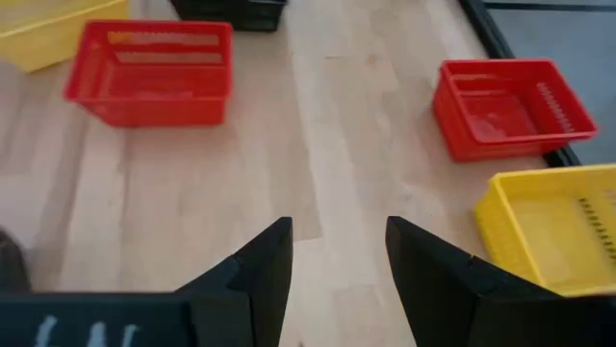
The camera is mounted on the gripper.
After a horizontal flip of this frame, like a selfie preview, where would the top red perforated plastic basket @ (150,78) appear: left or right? Right.
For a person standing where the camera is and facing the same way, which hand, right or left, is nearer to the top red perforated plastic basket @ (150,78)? Left.
